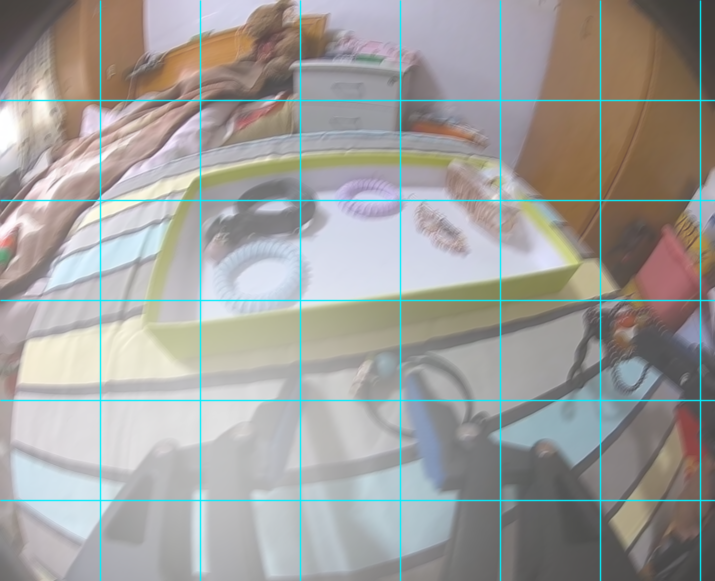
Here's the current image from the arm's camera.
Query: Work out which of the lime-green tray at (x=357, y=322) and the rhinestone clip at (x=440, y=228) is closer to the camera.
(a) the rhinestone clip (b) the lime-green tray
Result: b
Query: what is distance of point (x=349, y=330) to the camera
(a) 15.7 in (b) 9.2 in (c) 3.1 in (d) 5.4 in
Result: d
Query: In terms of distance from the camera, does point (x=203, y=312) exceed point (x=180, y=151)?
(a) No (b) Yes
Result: a
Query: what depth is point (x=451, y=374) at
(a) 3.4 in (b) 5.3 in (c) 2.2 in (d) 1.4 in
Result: b
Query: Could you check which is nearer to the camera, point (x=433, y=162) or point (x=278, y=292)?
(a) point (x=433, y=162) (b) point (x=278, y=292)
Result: b
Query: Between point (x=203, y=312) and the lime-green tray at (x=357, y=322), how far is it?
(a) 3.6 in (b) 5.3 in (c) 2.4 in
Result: a
